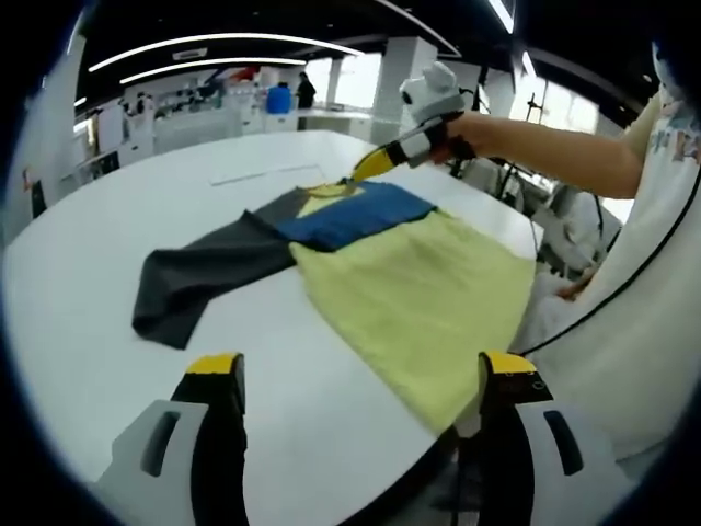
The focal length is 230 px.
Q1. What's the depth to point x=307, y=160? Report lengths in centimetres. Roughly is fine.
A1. around 62 centimeters

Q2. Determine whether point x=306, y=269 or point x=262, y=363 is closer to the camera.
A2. point x=262, y=363

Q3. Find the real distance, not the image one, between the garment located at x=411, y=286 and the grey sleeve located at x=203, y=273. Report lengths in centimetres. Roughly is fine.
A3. around 25 centimeters

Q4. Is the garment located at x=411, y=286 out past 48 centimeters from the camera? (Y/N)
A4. N

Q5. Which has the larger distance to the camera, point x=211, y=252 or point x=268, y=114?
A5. point x=268, y=114

